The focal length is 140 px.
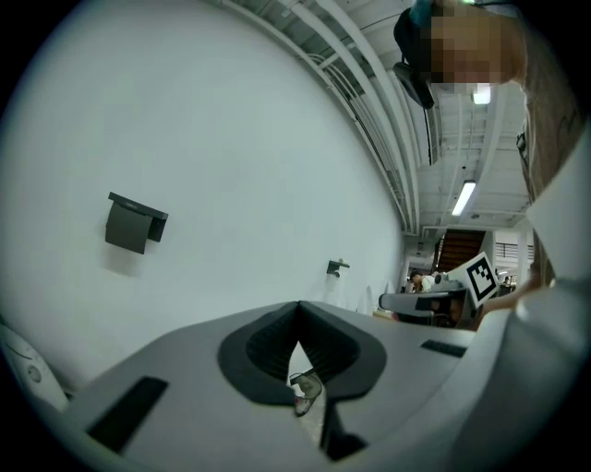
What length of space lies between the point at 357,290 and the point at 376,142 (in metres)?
1.750

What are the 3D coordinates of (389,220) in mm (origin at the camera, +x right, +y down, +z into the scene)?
(1658, -247, 2189)

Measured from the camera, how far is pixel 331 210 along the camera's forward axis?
0.965 meters

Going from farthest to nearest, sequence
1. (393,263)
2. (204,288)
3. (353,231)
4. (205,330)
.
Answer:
(393,263) → (353,231) → (204,288) → (205,330)

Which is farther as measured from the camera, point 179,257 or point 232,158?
point 232,158

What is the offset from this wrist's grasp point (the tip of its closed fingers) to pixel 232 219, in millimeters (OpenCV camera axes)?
(-256, -112, 408)

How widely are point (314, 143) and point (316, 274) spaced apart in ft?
2.819

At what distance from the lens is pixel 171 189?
1.183ft

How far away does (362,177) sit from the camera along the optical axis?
1.333 metres

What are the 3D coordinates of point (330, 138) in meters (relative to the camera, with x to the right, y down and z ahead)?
(0.265, -0.735, 0.925)

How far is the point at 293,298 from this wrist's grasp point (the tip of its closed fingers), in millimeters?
723

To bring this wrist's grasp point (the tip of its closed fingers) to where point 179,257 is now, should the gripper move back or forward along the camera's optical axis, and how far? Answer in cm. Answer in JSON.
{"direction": "forward", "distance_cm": 28.5}

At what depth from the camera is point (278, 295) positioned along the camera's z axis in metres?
0.688

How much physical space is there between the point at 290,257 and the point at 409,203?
263.5cm

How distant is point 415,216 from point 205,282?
3.654 metres

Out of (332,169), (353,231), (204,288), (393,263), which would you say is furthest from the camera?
(393,263)

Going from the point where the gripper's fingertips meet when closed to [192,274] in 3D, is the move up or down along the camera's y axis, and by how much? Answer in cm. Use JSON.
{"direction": "down", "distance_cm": 8.9}

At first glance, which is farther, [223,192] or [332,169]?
[332,169]

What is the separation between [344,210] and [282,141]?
0.709 metres

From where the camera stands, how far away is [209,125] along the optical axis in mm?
406

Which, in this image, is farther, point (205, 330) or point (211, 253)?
point (211, 253)

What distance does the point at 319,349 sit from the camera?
0.080m

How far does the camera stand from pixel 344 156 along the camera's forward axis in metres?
1.074

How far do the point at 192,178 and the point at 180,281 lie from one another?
0.367 meters

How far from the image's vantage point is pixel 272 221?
64.6cm

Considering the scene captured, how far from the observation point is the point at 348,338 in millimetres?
62

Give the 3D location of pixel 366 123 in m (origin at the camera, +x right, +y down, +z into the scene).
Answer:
(0.755, -1.187, 1.160)
